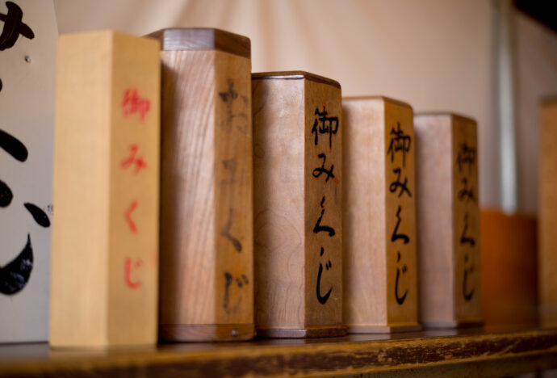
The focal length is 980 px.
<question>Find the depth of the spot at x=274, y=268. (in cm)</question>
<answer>approximately 106.7 centimeters</answer>
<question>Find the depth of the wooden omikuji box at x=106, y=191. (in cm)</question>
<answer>approximately 89.5 centimeters</answer>
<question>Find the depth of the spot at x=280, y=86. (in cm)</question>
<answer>approximately 109.3 centimeters</answer>
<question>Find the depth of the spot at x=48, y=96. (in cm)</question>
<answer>approximately 107.7 centimeters</answer>
